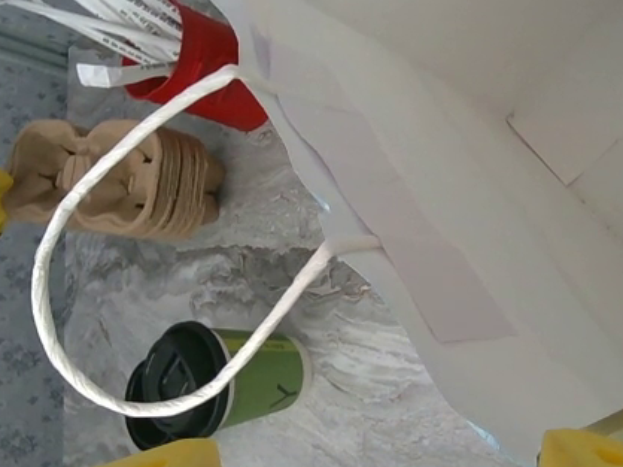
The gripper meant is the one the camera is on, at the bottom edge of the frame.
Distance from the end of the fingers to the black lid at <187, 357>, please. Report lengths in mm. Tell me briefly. Roughly 350 mm.
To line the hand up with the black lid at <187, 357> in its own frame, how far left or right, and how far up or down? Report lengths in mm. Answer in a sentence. The gripper should go 132 mm to the left and 180 mm down.
